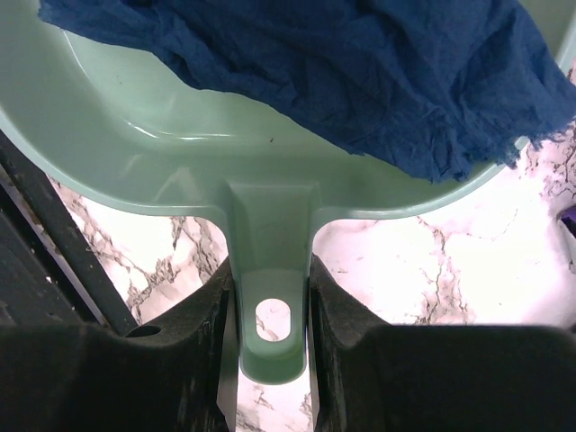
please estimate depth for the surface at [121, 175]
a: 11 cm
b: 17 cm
a: 11 cm
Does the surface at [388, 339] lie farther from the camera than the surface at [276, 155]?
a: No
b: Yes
a: No
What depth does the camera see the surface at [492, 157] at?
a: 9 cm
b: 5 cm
a: 9 cm
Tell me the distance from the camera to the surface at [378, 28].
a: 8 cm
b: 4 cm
a: 8 cm
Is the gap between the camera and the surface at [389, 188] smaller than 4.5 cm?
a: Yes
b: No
b: No
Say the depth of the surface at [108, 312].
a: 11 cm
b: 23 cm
b: 23 cm
